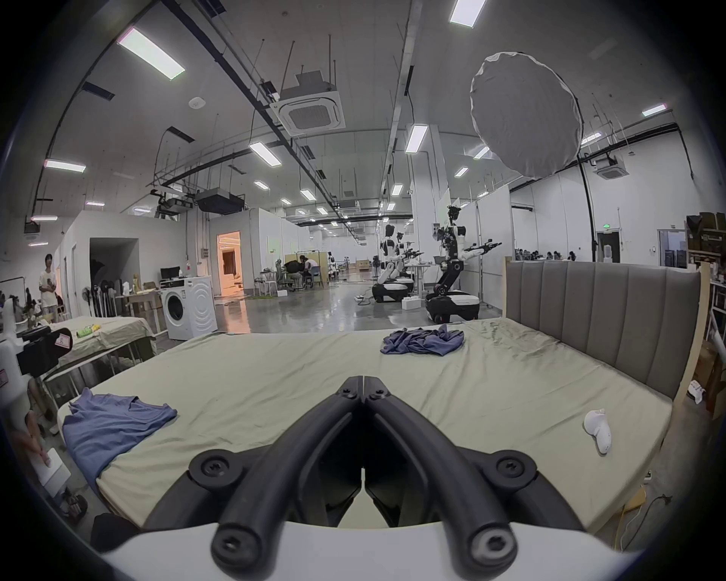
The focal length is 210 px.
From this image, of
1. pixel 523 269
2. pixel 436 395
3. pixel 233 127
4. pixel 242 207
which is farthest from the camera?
pixel 242 207

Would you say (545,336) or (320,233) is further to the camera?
(320,233)

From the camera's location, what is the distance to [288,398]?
545 millimetres

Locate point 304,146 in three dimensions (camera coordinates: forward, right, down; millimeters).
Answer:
(6215, -2023, -4989)

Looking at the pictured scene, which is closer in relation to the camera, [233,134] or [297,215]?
[233,134]

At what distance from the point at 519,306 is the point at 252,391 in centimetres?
130.2

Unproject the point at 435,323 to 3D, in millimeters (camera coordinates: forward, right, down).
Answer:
(2667, 942, 421)

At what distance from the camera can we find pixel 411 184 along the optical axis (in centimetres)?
603.7

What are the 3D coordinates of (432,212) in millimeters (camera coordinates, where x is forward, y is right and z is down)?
(5928, 2052, -2350)

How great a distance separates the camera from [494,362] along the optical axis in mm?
645

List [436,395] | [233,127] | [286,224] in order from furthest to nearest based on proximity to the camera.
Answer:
[286,224], [233,127], [436,395]

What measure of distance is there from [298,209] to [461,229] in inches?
281.59

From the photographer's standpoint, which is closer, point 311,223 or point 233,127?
point 233,127

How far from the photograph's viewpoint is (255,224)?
6655mm

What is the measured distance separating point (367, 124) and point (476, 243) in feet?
16.473

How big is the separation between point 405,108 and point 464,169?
3608mm

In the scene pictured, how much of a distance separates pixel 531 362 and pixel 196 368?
4.211 feet

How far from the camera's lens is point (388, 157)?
20.197 ft

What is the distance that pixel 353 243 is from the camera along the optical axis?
7.802 m

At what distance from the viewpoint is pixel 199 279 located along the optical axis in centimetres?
240.5

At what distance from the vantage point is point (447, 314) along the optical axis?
8.360ft

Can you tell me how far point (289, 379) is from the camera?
0.658m

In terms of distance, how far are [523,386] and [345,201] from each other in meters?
9.148
